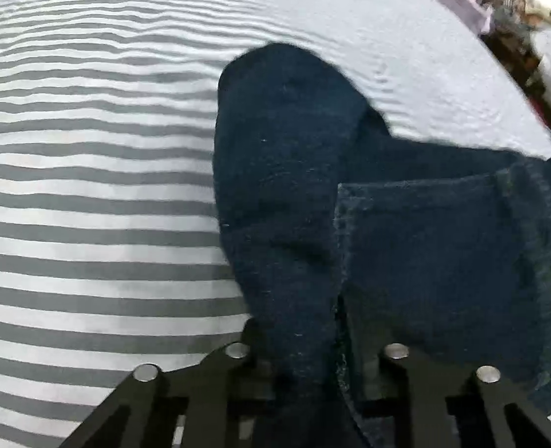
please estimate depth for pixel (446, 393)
about 5.7 centimeters
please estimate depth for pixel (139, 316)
about 12.7 centimeters
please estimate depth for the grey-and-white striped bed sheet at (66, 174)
about 14.2 centimeters
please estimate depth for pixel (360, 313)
about 9.6 centimeters
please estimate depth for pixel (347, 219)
about 14.4 centimeters
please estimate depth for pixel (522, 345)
about 12.6 centimeters
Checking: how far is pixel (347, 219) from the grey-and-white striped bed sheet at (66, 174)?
about 15.8 centimeters
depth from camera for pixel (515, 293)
about 13.6 centimeters
